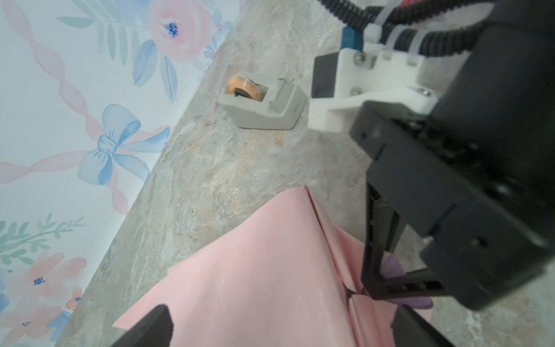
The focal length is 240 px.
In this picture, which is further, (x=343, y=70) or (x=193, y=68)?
(x=193, y=68)

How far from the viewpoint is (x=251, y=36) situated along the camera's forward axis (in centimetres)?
47.8

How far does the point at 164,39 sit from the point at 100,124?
0.200m

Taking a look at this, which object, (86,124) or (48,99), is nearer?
(48,99)

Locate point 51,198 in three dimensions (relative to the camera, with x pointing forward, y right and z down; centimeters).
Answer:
(40.7, -37.6, 3.8)

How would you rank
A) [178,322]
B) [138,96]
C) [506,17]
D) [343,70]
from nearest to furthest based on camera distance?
[506,17]
[343,70]
[178,322]
[138,96]

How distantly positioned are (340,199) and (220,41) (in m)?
0.508

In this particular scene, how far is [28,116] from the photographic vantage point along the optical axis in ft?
1.242

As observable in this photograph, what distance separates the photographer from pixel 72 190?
425mm

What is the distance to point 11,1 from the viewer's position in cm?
35.3

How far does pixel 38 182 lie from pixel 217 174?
29.8 cm

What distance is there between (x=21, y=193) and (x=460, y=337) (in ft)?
1.871

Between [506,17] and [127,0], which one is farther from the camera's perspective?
[127,0]

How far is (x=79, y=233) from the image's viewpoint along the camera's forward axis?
0.440 metres

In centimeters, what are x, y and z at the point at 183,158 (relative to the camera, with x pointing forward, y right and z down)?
(42.9, -16.7, -2.4)

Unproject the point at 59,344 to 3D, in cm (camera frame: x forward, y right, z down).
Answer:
(40.8, -36.8, 27.1)

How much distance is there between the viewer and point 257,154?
32.4cm

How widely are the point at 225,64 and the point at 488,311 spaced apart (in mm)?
509

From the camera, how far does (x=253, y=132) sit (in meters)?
0.347

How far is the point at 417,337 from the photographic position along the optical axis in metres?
0.074

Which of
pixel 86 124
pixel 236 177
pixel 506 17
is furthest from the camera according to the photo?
pixel 86 124

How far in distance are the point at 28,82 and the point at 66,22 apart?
10.6 centimetres

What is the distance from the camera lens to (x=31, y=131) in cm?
38.3
